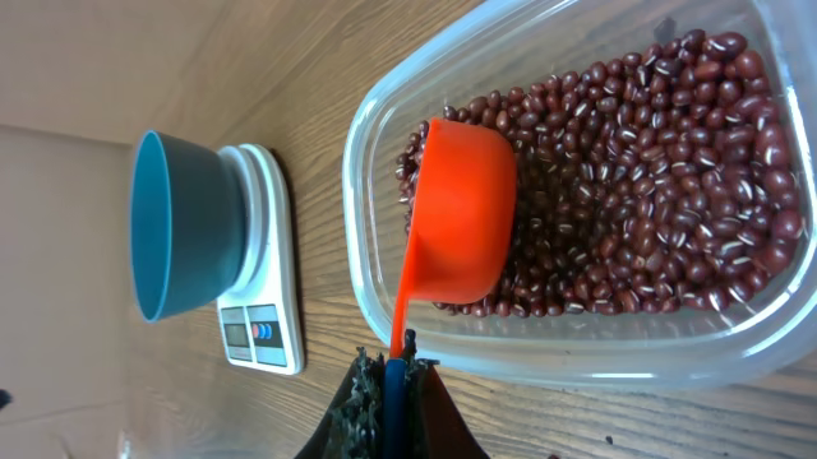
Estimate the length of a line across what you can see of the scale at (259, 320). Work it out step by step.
Physical size ≈ 21.1 cm
Edge pixels: (242, 144), (264, 370)
Apparent size = √((264 - 242)² + (370 - 144)²) = 227 px
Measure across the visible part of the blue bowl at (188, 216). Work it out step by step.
Physical size ≈ 13.7 cm
Edge pixels: (188, 143), (188, 310)
Apparent size = 310 - 143 = 167 px
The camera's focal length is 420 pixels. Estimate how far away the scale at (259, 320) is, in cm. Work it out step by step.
Distance from the camera = focal length · physical size / apparent size = 420 · 21.1 / 227 = 39.0 cm
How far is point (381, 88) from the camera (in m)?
0.17
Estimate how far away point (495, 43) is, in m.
0.14
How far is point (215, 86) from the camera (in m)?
0.55
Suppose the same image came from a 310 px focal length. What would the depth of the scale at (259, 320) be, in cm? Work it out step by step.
Distance from the camera = focal length · physical size / apparent size = 310 · 21.1 / 227 = 28.8 cm
